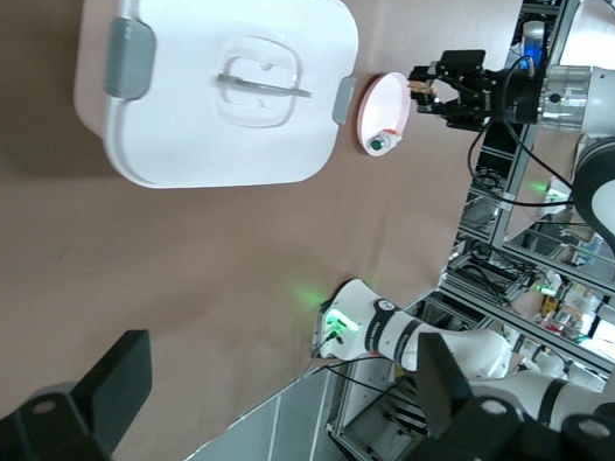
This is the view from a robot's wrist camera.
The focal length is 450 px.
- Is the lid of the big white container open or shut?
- Shut
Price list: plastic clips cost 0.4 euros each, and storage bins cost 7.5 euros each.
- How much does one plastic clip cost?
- One plastic clip costs 0.4 euros.
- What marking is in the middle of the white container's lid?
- A raised rounded outline with a bar
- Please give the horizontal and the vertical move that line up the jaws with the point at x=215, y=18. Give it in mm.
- left 82 mm / up 197 mm
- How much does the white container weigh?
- Can't tell from the photo
